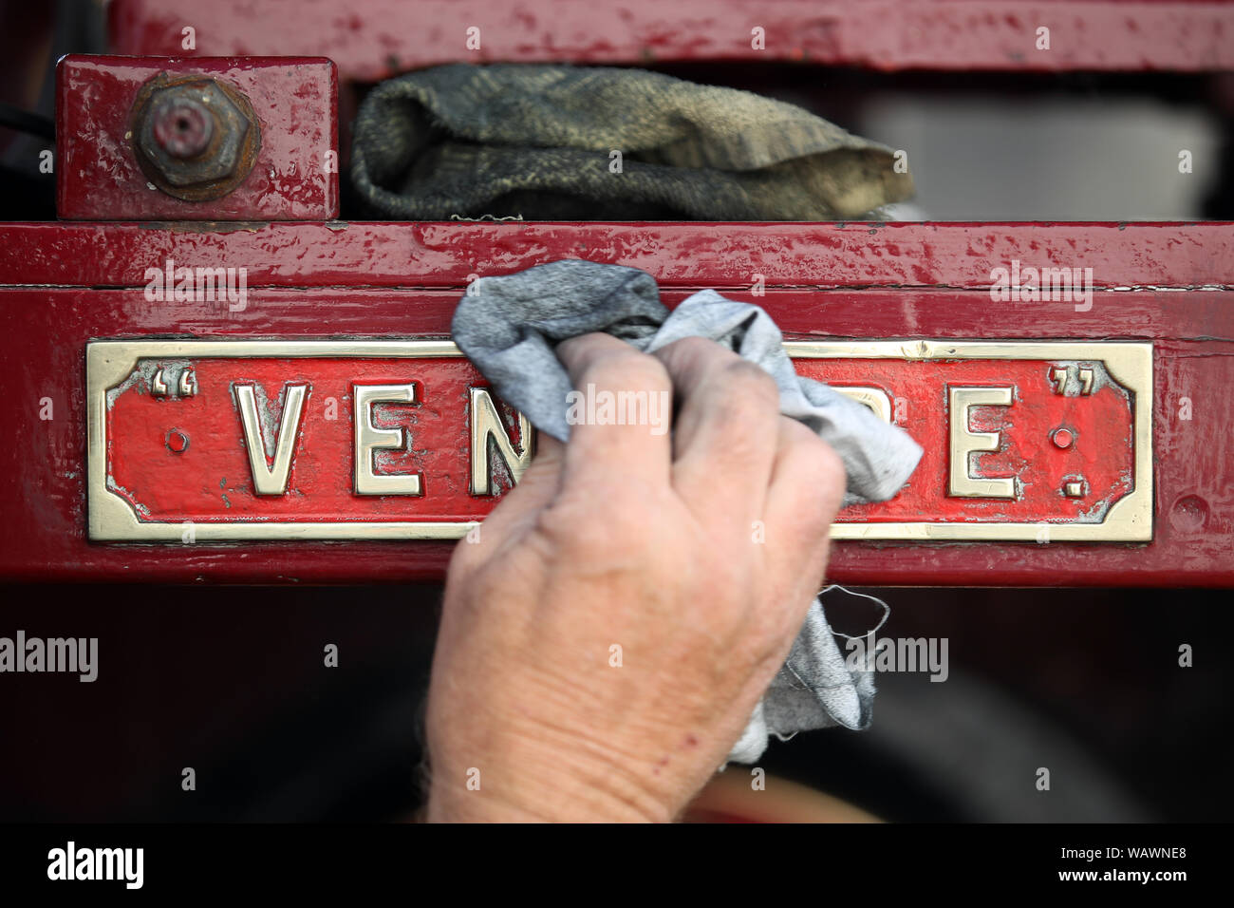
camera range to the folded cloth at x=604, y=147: 30 centimetres.
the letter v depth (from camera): 27 centimetres.
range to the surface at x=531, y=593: 23 centimetres.
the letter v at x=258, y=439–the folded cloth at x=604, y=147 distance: 12 centimetres.
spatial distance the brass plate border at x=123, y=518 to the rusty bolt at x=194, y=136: 10 centimetres.
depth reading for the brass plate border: 28 centimetres.
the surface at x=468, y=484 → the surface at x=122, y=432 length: 9 centimetres.
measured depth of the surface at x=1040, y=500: 28 centimetres.
